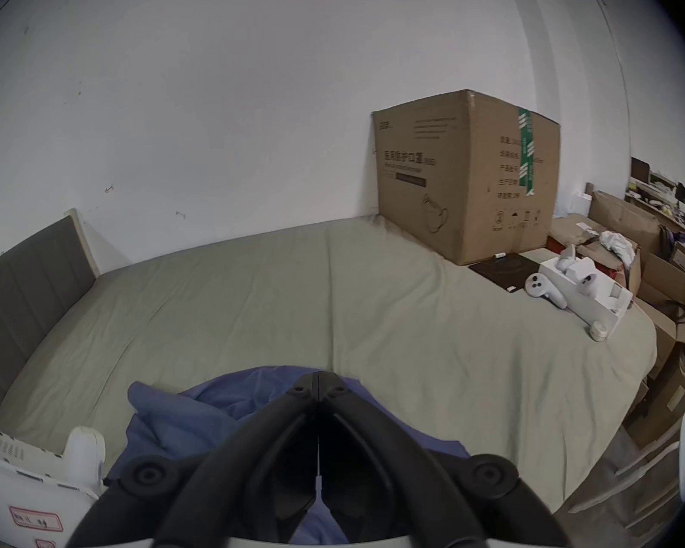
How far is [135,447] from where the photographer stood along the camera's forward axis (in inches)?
8.24

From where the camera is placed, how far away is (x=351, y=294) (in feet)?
1.915

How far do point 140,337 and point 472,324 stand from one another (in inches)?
30.14

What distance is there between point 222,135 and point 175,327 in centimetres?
79.0

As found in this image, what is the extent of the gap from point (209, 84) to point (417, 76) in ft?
3.178

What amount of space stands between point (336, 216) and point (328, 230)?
18.3 cm

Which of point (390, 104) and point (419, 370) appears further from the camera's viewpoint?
point (390, 104)

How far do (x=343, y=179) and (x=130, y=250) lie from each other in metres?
1.099

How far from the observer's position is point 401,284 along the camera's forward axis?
0.610 m

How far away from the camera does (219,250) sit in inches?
35.73

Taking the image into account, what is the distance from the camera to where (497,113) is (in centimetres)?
49.2

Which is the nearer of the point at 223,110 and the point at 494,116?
the point at 494,116

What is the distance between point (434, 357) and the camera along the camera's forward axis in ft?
1.305

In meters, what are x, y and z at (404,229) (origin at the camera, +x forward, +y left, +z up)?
(0.978, -0.257, 0.184)

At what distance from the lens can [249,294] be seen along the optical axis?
0.602m

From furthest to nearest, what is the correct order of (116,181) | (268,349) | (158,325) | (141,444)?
1. (116,181)
2. (158,325)
3. (268,349)
4. (141,444)

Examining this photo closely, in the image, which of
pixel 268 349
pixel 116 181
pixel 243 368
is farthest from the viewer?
pixel 116 181

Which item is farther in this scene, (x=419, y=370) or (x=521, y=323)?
(x=521, y=323)

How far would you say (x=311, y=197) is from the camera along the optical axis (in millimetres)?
1069

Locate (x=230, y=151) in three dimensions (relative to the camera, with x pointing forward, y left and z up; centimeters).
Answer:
(86.6, 45.7, 51.8)

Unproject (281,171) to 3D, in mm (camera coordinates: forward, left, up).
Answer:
(976, 256, 447)

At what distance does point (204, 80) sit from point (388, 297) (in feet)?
3.554

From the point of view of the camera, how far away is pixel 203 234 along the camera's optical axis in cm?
98.1
